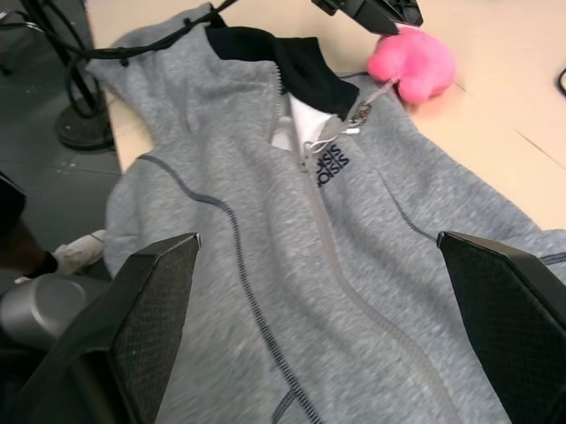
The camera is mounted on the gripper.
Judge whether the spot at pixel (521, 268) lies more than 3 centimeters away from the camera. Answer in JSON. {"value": true}
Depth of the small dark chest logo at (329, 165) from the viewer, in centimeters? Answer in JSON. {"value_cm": 30.3}
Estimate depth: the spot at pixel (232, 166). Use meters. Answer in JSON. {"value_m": 0.289}
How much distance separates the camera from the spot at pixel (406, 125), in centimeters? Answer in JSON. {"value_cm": 32.4}
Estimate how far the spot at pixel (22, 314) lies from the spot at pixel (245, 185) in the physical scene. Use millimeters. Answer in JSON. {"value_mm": 274}
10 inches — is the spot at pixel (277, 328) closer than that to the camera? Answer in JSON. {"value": true}
